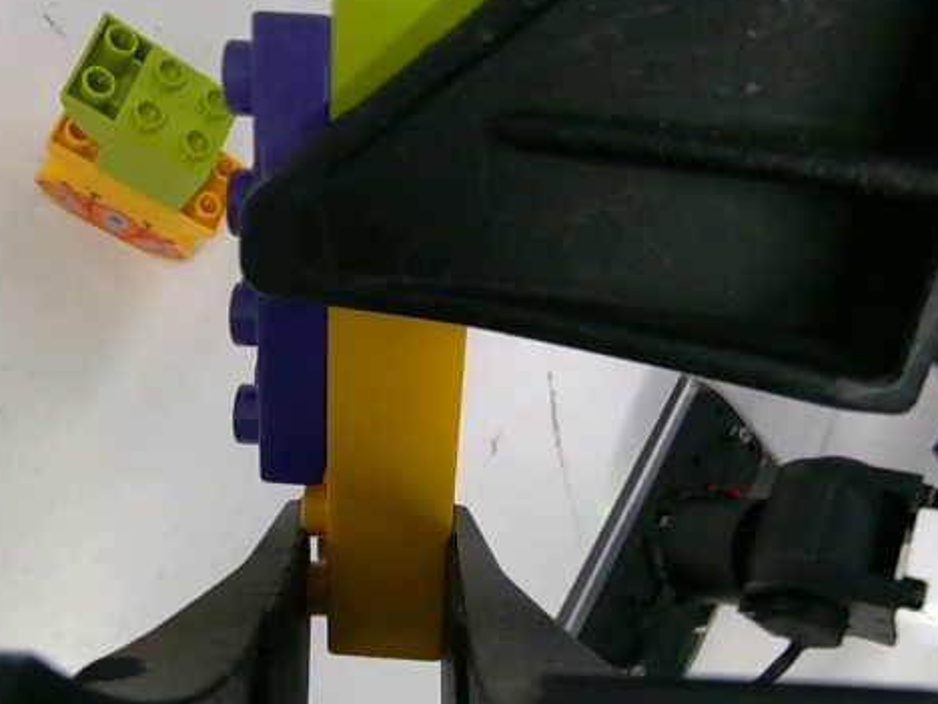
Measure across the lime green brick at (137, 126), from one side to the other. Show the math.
True span ~ 4.4 cm
Edge pixels: (109, 172), (178, 61)
Span in the image = sqrt((178 - 109)**2 + (172 - 61)**2) = 131 px
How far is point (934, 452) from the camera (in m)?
0.648
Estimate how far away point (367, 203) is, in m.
0.091
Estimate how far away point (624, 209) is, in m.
0.087
